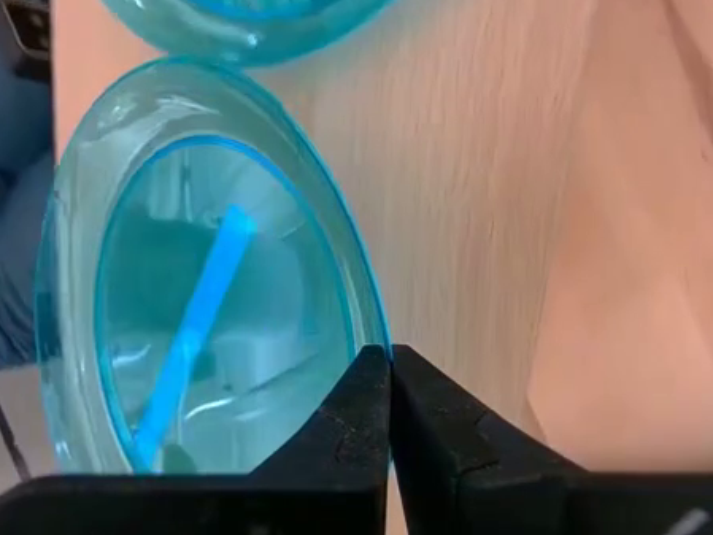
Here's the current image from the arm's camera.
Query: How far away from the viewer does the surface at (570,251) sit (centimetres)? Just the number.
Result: 28
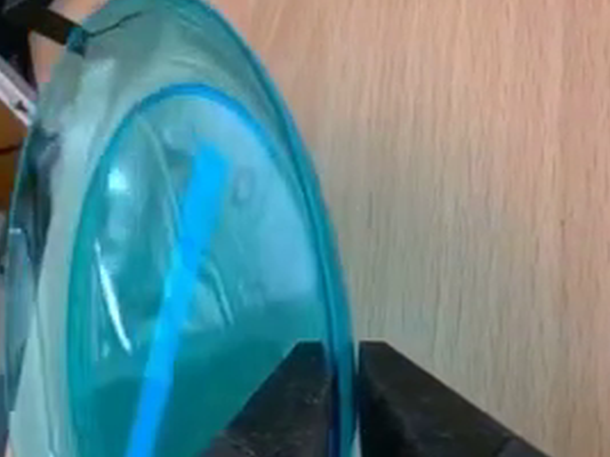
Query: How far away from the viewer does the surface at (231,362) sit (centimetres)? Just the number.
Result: 13
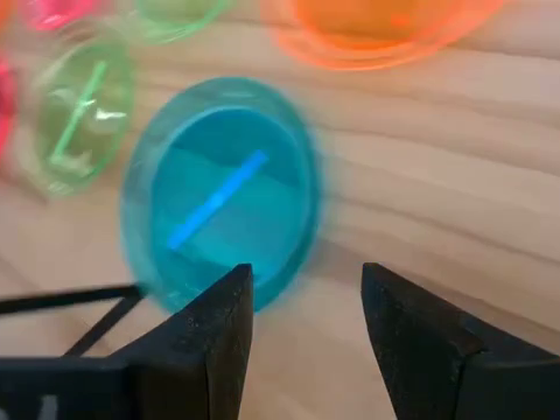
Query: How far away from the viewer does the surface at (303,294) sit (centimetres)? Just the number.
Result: 22
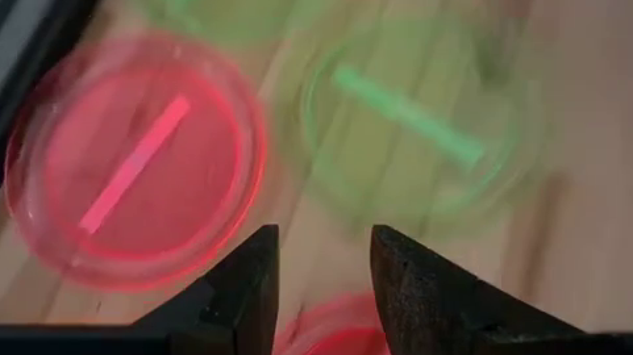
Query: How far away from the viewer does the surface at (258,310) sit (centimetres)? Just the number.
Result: 7
